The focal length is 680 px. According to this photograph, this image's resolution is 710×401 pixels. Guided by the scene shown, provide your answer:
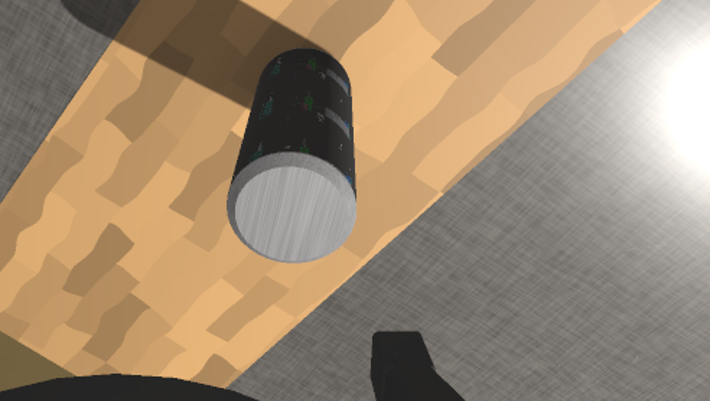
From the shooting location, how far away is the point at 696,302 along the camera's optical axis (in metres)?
0.472

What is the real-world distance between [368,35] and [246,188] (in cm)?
14.5

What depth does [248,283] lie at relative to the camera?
1.507ft

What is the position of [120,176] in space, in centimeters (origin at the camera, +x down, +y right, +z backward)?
(-1.5, -14.8, -41.4)

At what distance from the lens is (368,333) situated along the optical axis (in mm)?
484

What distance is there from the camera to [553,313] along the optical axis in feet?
1.562

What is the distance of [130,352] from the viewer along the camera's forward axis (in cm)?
49.1

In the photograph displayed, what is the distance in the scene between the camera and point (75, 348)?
48.8cm

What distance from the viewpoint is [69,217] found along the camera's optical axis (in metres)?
0.429

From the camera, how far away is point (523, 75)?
388 millimetres

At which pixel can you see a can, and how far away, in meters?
(296, 160), 0.263 meters

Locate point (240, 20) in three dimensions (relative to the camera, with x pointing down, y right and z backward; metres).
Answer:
(-0.098, -0.063, -0.366)
